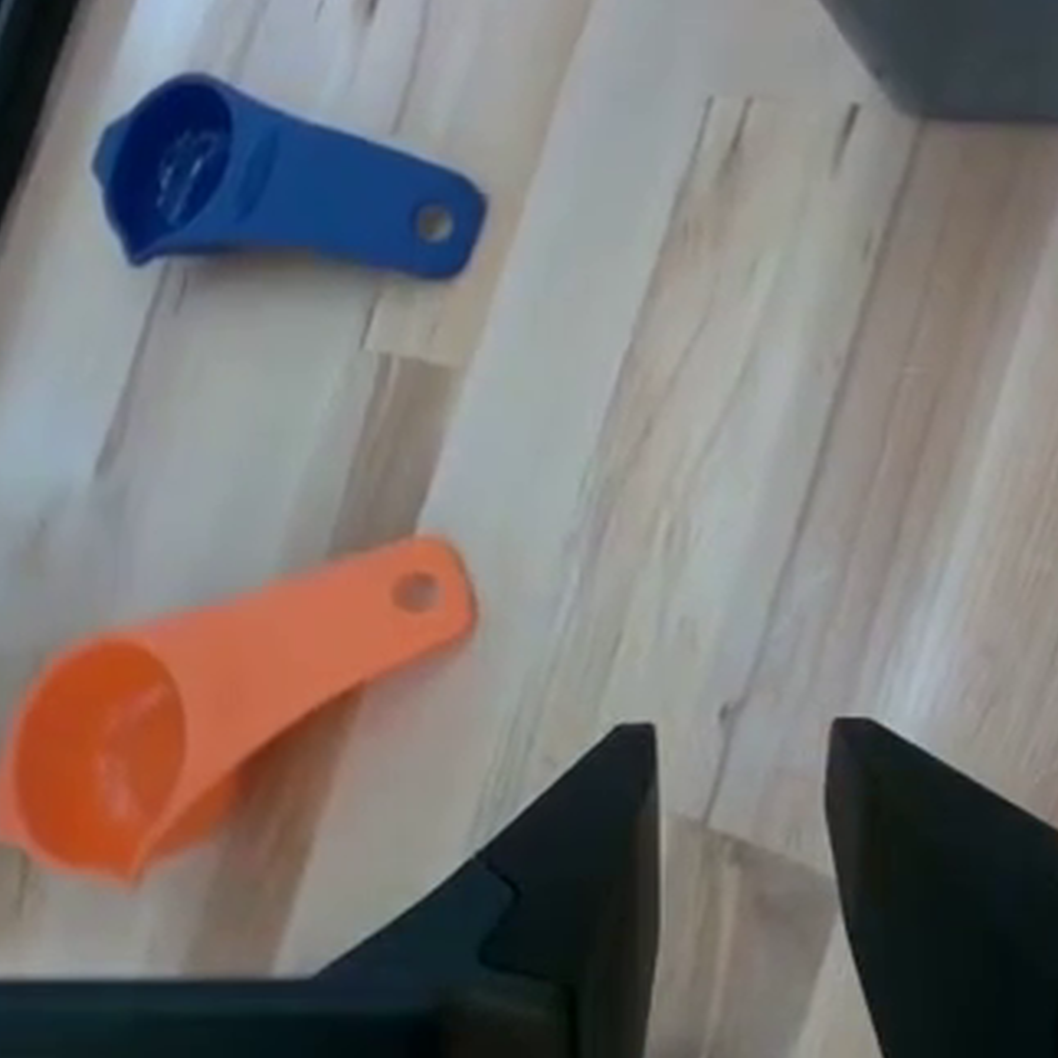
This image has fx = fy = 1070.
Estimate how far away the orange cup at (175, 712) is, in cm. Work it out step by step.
Physical span ≈ 12.6 cm
Endpoints: (7, 842), (393, 544)
Span in pixels = √((393 - 7)² + (842 - 544)²) = 488 px
Distance = focal length × physical span / span in pixels = 1070 × 12.6 / 488 = 27.6 cm
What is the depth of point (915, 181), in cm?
22.8
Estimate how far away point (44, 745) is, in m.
0.277
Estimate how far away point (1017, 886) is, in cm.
6.9
